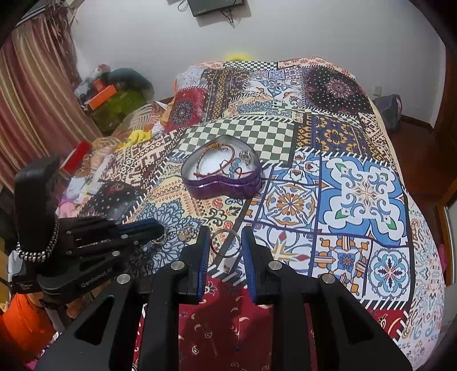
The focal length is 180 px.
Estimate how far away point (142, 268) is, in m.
0.163
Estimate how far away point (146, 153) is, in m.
0.343
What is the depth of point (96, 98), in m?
1.101
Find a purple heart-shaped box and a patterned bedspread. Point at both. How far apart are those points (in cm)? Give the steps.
Purple heart-shaped box: pixel (211, 186), depth ~ 21.2 cm
Patterned bedspread: pixel (334, 207), depth ~ 17.1 cm
Offset across the image ~ 14.2 cm
Depth offset = 21.2 - 17.1 = 4.1 cm
Distance = sqrt(offset across the image**2 + depth offset**2) = sqrt(14.2**2 + 4.1**2) = 14.8 cm
